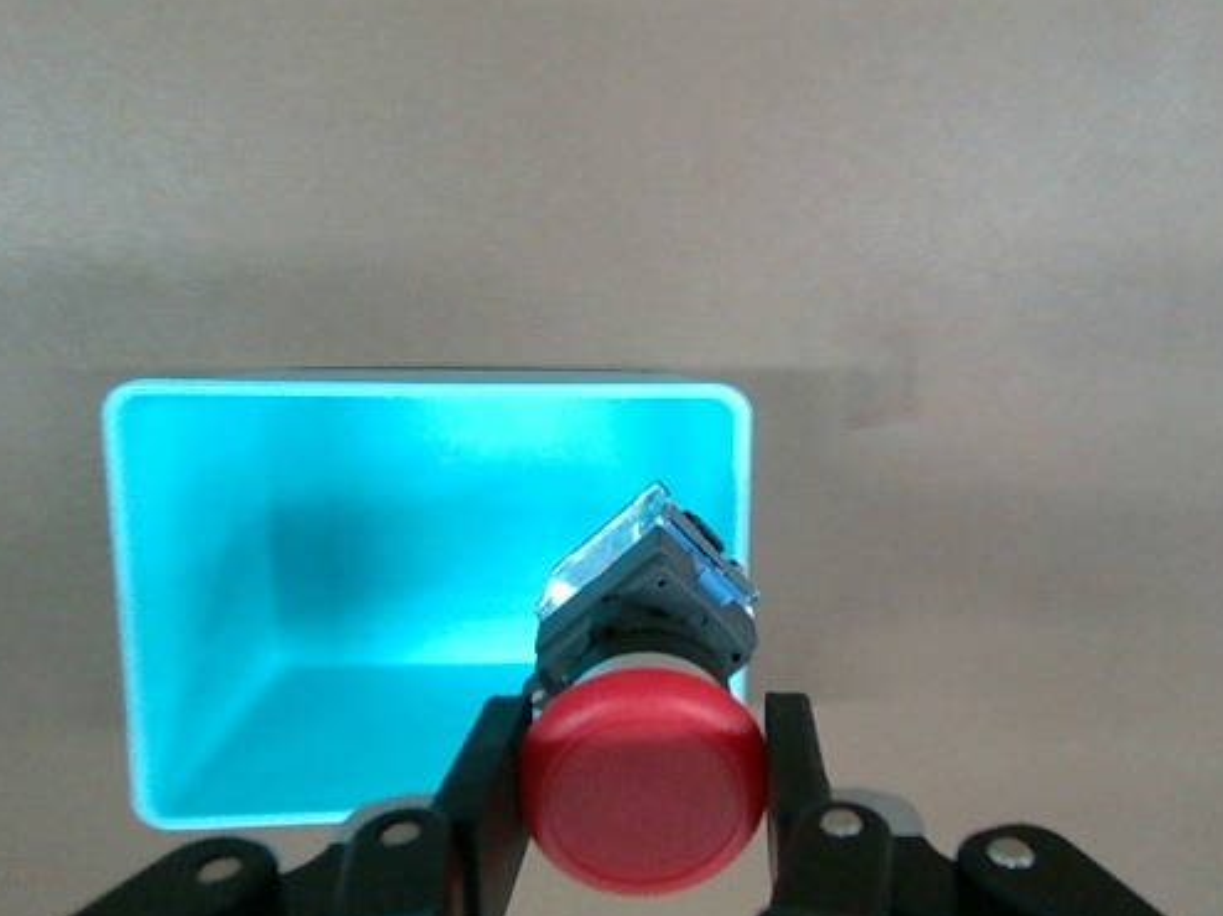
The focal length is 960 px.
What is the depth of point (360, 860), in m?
0.11
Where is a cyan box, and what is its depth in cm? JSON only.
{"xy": [340, 543], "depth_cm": 28.7}
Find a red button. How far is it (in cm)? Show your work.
Location: (642, 766)
Endpoints: (642, 669), (642, 894)
Span in the image = 894 - 669 = 225 px
Actual span: about 3.4 cm
Depth = focal length * actual span / span in the image = 960 * 3.4 / 225 = 14.5 cm
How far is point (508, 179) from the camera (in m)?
0.28
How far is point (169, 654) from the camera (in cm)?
23.0
